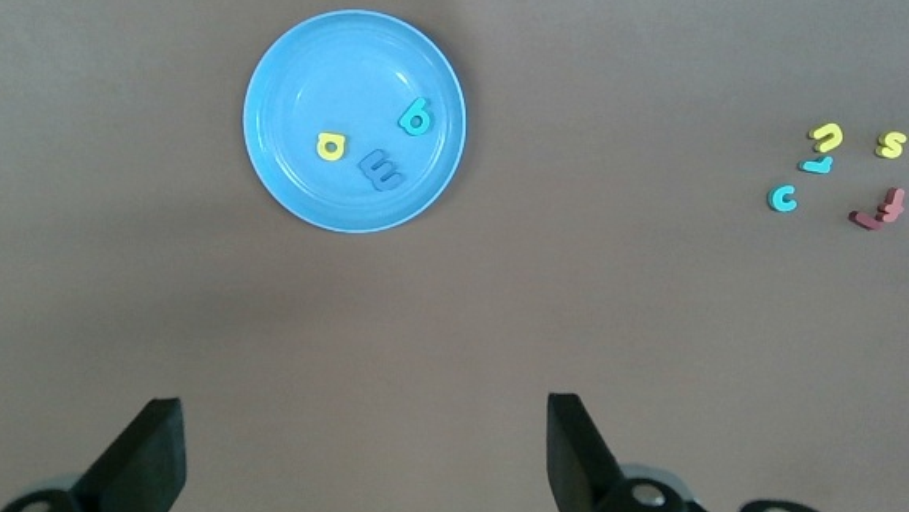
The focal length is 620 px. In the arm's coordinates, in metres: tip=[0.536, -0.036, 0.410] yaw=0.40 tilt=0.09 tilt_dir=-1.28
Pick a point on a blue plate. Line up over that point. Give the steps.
Blue plate: at (355, 105)
Going straight down, the gripper lands at: (400, 164)
Offset right in the image ≈ -0.039 m
Offset up in the image ≈ 0.056 m
Image right, in the arm's axes = (cos(yaw), sin(yaw)) = (cos(0.40), sin(0.40)) = (0.921, 0.389)
Image up, in the arm's axes = (-sin(yaw), cos(yaw)) = (-0.389, 0.921)
Move = offset right · image right + offset up · image up = -0.039 · (0.921, 0.389) + 0.056 · (-0.389, 0.921) = (-0.058, 0.036) m
New position = tip + move = (0.536, -0.036) + (-0.058, 0.036) = (0.478, 0.000) m
Length of the move = √((-0.058)² + 0.036²) = 0.068 m
Lined up already (within 0.02 m)? 0.068 ≥ 0.02, so no
